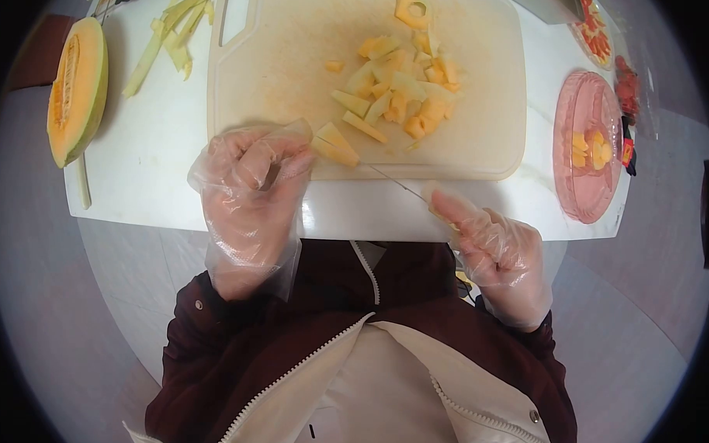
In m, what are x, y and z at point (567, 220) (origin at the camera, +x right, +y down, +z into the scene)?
(0.355, 0.002, 0.281)

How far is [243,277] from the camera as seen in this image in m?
0.188

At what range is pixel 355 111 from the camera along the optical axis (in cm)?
18.6

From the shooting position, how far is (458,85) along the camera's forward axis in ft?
0.588

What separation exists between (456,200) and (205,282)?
0.804 ft

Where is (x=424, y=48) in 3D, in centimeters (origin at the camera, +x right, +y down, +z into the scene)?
(6.4, -15.6, 16.8)

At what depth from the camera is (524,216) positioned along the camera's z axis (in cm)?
25.7

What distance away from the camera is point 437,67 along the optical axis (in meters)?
0.175

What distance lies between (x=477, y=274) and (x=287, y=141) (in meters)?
0.179

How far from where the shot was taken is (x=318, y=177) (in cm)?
21.0

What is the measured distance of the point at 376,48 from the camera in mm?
155

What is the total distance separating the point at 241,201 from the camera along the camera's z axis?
14.5 centimetres

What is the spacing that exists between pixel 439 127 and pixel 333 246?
0.615ft

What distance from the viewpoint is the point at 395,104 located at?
180 millimetres

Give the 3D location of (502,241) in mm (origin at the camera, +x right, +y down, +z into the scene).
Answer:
(108, 16, 150)
